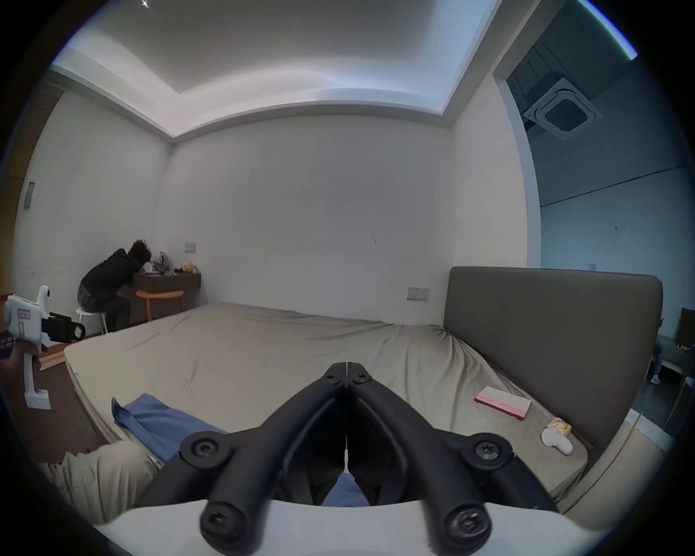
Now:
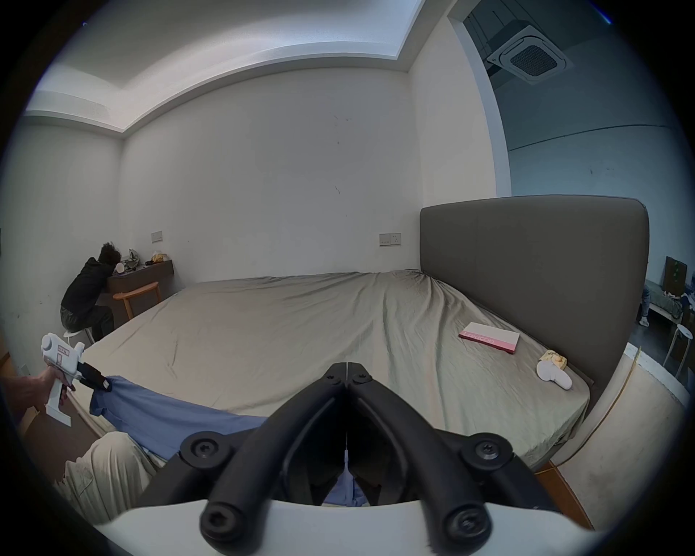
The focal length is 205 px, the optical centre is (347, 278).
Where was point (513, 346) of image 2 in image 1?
[523, 413]
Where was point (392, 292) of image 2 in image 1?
[414, 348]
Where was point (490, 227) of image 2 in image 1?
[517, 296]
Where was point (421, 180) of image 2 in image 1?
[454, 239]
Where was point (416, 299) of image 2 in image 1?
[437, 358]
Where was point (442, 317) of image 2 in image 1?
[460, 379]
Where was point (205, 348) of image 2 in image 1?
[226, 373]
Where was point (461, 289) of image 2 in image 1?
[481, 351]
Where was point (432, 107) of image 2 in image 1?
[472, 167]
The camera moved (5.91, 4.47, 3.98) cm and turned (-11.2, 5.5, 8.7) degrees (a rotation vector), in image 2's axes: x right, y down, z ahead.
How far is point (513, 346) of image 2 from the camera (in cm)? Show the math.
Same point in image 1: (523, 413)
Lens distortion: too large to triangulate
Depth by eye ≈ 50.8 cm
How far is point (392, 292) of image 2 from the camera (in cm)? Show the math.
Same point in image 1: (414, 348)
Lens distortion: small
Without the rotation = (414, 348) rotated by (11.2, -5.5, -8.7) degrees = (397, 296)
Shift in x = 397 − 392 = 5 px, too small to triangulate
Depth by eye ≈ 113.6 cm
